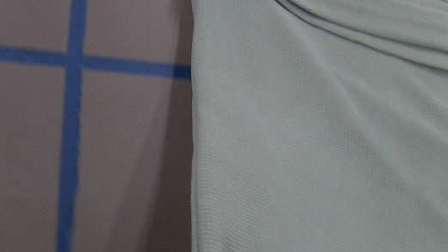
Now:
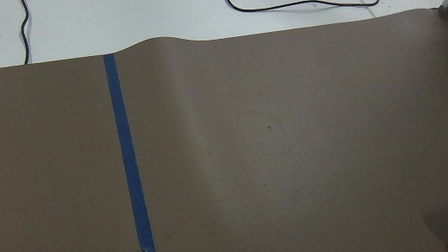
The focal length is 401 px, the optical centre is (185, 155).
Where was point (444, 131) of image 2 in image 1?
out of view
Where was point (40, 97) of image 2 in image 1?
out of view
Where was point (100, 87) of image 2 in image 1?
out of view
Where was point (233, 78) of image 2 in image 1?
out of view
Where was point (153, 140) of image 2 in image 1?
out of view
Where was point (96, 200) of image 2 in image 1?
out of view
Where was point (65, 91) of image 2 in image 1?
out of view
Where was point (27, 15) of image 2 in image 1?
out of view
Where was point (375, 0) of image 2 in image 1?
out of view
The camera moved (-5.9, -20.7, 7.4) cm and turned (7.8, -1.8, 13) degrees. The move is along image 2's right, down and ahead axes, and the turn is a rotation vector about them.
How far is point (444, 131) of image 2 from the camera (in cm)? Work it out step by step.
Match in image 1: out of view, so can't triangulate
Depth ≈ 34.3 cm
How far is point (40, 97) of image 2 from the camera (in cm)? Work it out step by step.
Match in image 1: out of view, so can't triangulate
Depth ≈ 34.8 cm
